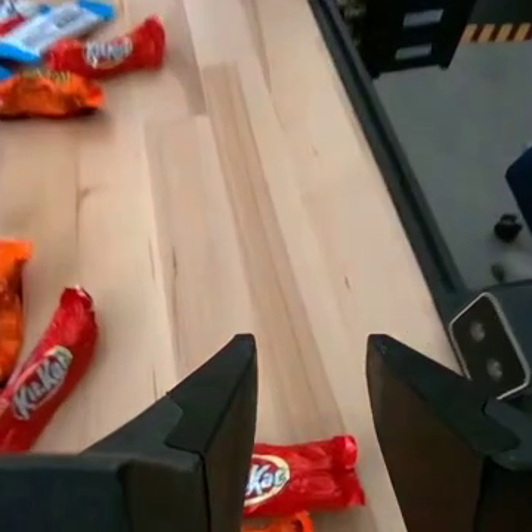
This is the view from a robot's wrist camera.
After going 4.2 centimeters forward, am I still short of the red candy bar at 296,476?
yep
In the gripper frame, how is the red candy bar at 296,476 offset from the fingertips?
right 0.1 centimeters / down 9.7 centimeters / forward 6.6 centimeters
